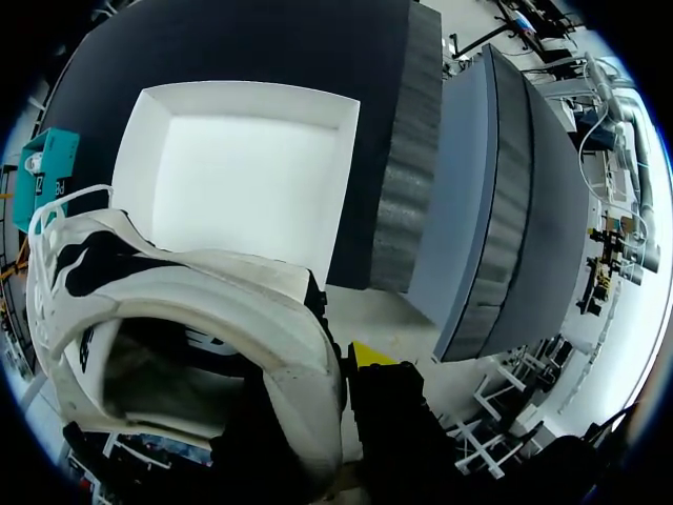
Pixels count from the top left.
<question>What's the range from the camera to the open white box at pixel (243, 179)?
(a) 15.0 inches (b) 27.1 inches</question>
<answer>(a)</answer>
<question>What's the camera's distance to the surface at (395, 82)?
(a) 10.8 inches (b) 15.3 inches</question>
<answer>(b)</answer>
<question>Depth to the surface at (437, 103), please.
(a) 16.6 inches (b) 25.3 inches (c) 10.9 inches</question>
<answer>(a)</answer>
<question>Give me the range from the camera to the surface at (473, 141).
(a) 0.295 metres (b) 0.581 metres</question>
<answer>(b)</answer>
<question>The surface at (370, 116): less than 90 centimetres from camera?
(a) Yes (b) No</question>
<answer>(a)</answer>
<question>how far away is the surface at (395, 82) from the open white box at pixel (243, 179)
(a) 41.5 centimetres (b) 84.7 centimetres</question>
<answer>(a)</answer>
